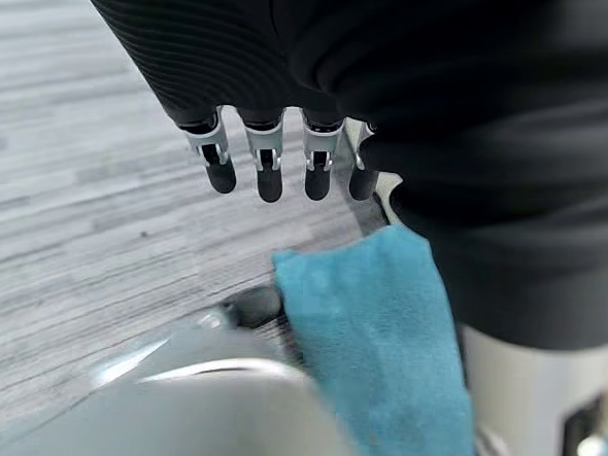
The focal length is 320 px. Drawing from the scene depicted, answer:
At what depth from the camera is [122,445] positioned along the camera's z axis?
0.470ft

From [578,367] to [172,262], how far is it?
609 mm

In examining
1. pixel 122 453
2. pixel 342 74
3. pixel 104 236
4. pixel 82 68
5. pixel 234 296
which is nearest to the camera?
pixel 342 74

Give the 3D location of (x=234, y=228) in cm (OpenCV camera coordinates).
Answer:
(-13.6, 0.1, 63.3)

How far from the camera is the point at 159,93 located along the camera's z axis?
4.10 inches

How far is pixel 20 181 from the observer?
59.6 cm

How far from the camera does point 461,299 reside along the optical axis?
0.067 meters

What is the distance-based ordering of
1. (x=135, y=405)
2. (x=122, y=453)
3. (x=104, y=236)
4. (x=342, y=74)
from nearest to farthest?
(x=342, y=74) < (x=122, y=453) < (x=135, y=405) < (x=104, y=236)

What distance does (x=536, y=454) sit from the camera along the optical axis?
6.1 centimetres

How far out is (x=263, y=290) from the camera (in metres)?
0.517

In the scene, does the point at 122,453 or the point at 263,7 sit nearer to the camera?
the point at 263,7

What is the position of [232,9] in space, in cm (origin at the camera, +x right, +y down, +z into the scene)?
(-1.5, -4.5, 7.0)

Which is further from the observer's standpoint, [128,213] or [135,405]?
[128,213]

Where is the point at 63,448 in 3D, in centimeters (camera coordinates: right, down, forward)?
(-11.2, 10.3, 14.6)

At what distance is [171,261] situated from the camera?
59.0 cm

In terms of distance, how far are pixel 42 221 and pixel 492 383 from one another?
714 millimetres

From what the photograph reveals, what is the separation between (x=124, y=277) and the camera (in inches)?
22.30

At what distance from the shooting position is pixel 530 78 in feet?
0.150

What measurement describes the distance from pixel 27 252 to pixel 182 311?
276mm

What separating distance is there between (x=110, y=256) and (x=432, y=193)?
2.067 ft

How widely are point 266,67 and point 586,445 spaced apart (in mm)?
109

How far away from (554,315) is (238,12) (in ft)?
0.275

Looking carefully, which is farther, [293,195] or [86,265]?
[293,195]
